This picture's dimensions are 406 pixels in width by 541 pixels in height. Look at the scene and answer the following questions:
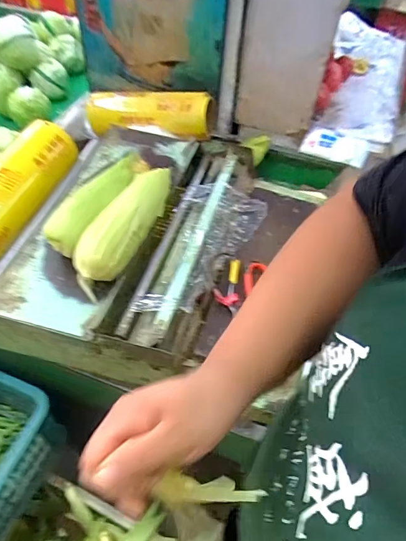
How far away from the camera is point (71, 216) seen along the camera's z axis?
550mm

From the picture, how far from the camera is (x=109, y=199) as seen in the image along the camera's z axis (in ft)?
2.003

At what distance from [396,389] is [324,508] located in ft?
0.258

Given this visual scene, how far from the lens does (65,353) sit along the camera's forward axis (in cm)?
53.8

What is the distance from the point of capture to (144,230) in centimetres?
58.6

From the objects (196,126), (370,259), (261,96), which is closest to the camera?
(370,259)

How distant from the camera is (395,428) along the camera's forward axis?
194 mm

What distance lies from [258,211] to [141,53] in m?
0.576

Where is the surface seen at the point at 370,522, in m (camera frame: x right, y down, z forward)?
(0.082, 0.123, 0.182)

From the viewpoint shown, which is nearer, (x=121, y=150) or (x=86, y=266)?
(x=86, y=266)

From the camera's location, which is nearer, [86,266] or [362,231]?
[362,231]

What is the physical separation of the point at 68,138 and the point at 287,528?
71.5 centimetres

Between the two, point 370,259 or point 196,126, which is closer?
point 370,259

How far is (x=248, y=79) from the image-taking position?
1023mm

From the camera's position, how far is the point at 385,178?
345 millimetres

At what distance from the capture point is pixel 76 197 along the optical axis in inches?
22.40

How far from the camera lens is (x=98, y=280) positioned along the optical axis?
539 millimetres

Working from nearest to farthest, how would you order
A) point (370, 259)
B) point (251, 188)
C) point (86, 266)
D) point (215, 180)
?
point (370, 259), point (86, 266), point (215, 180), point (251, 188)

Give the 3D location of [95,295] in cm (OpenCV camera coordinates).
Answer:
(-14.8, 3.7, 54.0)

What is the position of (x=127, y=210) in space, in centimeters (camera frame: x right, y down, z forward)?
(-10.8, -8.2, 58.1)

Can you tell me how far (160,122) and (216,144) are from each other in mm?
257

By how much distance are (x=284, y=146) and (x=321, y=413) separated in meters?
0.969

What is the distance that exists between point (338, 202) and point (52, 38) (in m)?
1.351
